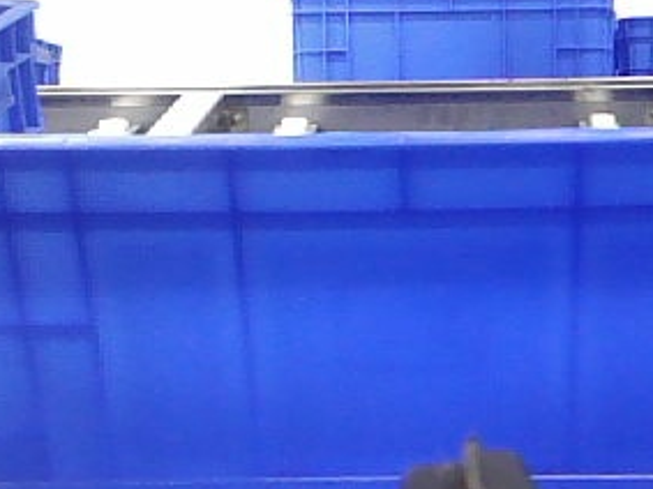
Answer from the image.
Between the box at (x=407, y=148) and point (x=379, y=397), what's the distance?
My estimate is 11.4 cm.

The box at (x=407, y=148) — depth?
That's 45.0 cm.

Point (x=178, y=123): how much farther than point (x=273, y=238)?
Close to 59.7 cm.

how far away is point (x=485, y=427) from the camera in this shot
49.4 cm from the camera.

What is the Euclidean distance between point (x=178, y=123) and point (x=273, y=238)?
Just about 61.7 cm.

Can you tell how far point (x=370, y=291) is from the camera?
The camera is 47.5 cm from point (x=370, y=291).

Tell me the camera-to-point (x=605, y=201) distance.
Estimated at 44.9 cm.

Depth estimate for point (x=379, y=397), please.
49.5 cm.

